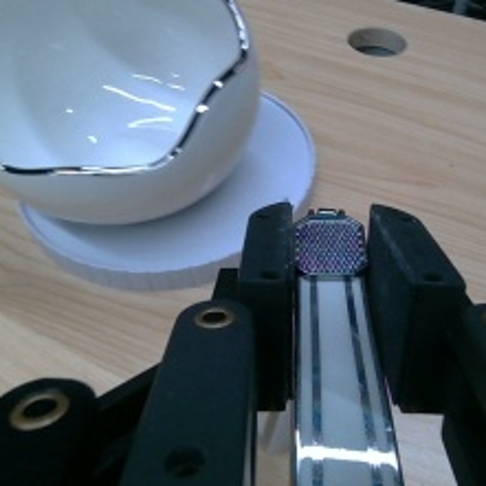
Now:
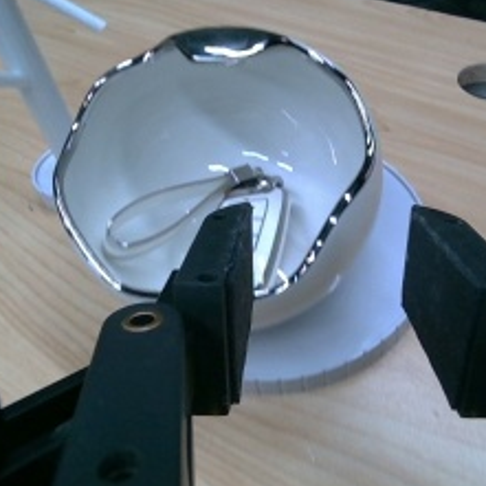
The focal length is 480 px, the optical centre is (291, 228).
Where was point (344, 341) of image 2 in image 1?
[230, 238]
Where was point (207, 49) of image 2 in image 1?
out of view
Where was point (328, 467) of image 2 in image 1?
hidden
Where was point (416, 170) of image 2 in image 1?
[306, 109]
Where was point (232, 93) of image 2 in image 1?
[123, 15]
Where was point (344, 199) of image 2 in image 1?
[213, 85]
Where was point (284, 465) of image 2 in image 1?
hidden
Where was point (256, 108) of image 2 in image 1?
[147, 31]
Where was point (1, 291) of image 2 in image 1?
out of view
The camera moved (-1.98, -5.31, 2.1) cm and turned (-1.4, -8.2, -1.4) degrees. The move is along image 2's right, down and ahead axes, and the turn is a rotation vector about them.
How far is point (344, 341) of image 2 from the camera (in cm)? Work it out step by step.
Same point in image 1: (230, 238)
Lens distortion: small
Corrected for the turn = (230, 238) rotated by (1.4, 8.2, 1.4) degrees = (299, 226)
Parallax in y = 226 - 341 = -115 px
Pixels from centre = 226 - 228 = -2 px
Depth = (focal length · move down - pixels from centre · move ahead) / parallax = (480 · (-5.31) - (-2) · 2.1) / (-115) = (-2548.8 - (-4.2)) / (-115) = -2544.6 / (-115) = 22.1 cm
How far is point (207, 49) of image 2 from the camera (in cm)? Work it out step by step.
Same point in image 1: out of view, so can't triangulate
Depth ≈ 19.8 cm
